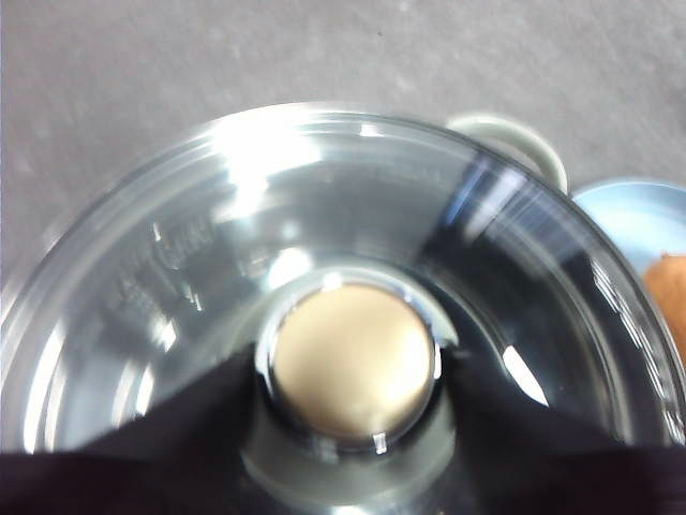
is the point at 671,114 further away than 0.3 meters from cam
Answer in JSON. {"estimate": true}
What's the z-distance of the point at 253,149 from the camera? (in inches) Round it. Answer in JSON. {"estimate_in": 8}
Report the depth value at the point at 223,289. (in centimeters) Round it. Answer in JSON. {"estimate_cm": 22}
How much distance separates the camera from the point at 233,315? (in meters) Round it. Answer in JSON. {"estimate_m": 0.23}
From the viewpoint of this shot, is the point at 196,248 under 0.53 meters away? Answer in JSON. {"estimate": true}
